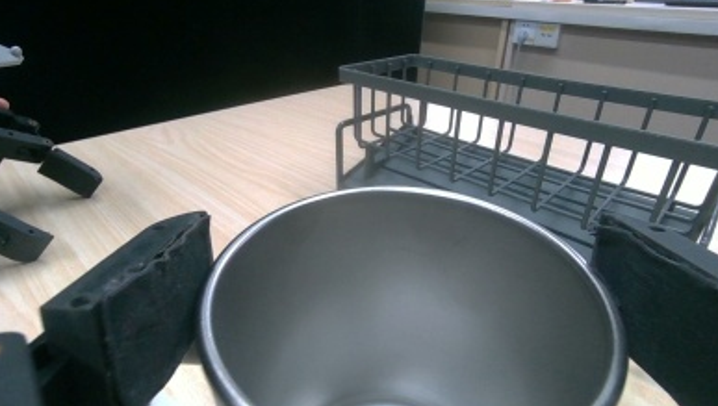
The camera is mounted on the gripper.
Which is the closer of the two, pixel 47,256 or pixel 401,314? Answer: Pixel 401,314.
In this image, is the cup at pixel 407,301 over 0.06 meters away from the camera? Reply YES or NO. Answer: YES
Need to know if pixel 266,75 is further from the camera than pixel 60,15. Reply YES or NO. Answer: YES
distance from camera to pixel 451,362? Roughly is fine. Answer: Pixel 451,362 sits about 0.13 meters away.
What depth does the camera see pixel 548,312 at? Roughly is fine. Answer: 0.09 meters, roughly.
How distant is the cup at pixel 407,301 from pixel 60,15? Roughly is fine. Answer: Approximately 0.98 meters.
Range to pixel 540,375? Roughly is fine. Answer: Its depth is about 0.09 meters.
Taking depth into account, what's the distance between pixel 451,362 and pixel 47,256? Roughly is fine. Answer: About 0.27 meters.
